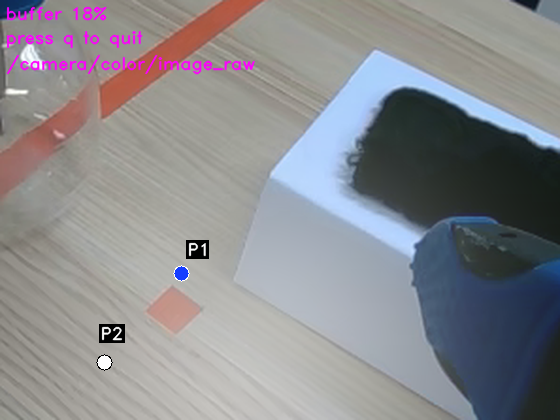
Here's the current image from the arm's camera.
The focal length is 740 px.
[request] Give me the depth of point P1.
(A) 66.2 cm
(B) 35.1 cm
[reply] (B)
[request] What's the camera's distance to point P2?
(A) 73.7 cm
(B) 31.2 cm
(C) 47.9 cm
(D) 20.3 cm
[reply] (B)
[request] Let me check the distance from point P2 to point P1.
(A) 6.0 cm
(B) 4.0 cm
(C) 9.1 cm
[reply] (A)
